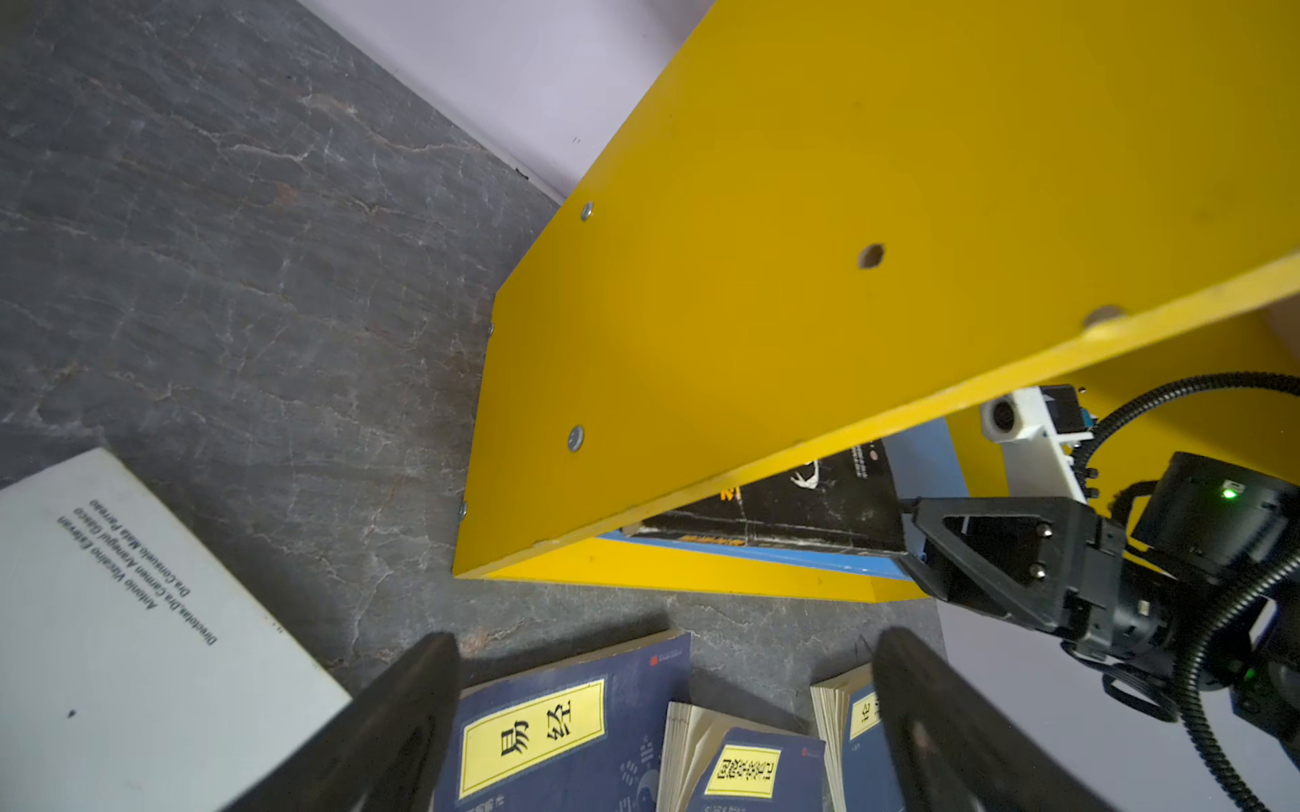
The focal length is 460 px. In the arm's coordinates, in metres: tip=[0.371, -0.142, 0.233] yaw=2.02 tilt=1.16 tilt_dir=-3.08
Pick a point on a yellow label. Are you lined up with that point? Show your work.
Yellow label: pixel (525, 734)
Going straight down, the gripper lands at: (374, 690)
Gap right in the image ~ 0.080 m
Gap up in the image ~ -0.020 m
Image right, in the arm's axes = (cos(yaw), sin(yaw)) = (cos(2.02), sin(2.02)) = (-0.434, 0.901)
Image up, in the arm's axes = (-sin(yaw), cos(yaw)) = (-0.901, -0.434)
Move = gap right * image right + gap up * image up = 0.080 * (-0.434, 0.901) + (-0.020) * (-0.901, -0.434) = (-0.017, 0.081) m
Target = tip + move = (0.371, -0.142) + (-0.017, 0.081) = (0.354, -0.061) m
Distance to move = sqrt((-0.017)**2 + 0.081**2) = 0.083 m
Lined up (within 0.02 m)? 0.083 >= 0.02, so no
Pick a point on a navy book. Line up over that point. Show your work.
Navy book: pixel (846, 706)
Going straight down, the gripper lands at: (374, 690)
Gap right in the image ~ 0.389 m
Gap up in the image ~ -0.011 m
Image right, in the arm's axes = (cos(yaw), sin(yaw)) = (cos(2.02), sin(2.02)) = (-0.434, 0.901)
Image up, in the arm's axes = (-sin(yaw), cos(yaw)) = (-0.901, -0.434)
Move = gap right * image right + gap up * image up = 0.389 * (-0.434, 0.901) + (-0.011) * (-0.901, -0.434) = (-0.159, 0.355) m
Target = tip + move = (0.371, -0.142) + (-0.159, 0.355) = (0.212, 0.213) m
Distance to move = sqrt((-0.159)**2 + 0.355**2) = 0.389 m
Lined up before the move (within 0.02 m)? 0.389 >= 0.02, so no
